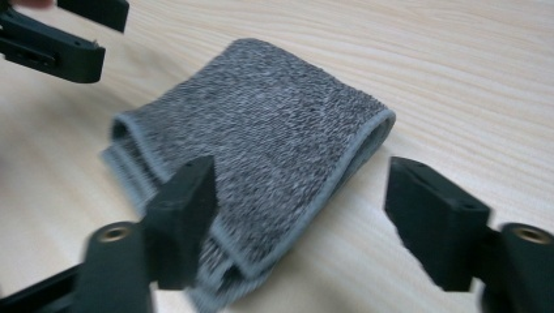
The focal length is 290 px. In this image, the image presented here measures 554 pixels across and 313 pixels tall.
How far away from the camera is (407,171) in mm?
87

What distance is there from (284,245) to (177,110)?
12.1 cm

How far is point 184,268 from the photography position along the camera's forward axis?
0.07 m

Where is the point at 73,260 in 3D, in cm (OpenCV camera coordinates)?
(-12.0, 6.2, 16.7)

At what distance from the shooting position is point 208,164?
3.66 inches

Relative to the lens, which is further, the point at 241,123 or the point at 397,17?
the point at 397,17

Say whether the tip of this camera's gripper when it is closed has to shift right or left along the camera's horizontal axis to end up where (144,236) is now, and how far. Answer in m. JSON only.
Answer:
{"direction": "left", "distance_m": 0.039}

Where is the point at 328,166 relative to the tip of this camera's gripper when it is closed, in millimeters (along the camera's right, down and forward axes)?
(19, -1, 37)

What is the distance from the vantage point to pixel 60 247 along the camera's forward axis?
0.17m

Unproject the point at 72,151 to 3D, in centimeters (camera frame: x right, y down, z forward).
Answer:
(-15.8, -0.3, 21.8)

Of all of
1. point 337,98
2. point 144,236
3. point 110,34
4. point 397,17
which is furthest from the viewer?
point 110,34

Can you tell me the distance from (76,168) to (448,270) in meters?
0.23

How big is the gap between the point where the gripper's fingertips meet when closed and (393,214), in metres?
0.04

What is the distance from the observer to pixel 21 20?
140mm

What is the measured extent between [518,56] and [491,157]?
0.327 feet

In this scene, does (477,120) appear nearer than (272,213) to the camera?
No

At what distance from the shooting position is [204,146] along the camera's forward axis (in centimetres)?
17.6

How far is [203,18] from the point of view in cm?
30.1

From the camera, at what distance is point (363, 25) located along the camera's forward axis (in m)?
0.26

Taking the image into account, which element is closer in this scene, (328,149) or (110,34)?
(328,149)

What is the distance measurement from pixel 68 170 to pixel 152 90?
0.09 metres

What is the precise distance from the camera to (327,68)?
0.756 ft

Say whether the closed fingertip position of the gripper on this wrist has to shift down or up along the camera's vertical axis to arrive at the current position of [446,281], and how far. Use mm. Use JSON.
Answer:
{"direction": "down", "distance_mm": 25}

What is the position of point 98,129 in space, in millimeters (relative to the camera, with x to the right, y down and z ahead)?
(-143, -21, 227)

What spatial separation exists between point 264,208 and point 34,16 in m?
0.43

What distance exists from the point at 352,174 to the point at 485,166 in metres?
0.08

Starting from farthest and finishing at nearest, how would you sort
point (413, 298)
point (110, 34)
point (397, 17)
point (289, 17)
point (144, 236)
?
point (110, 34) → point (289, 17) → point (397, 17) → point (413, 298) → point (144, 236)
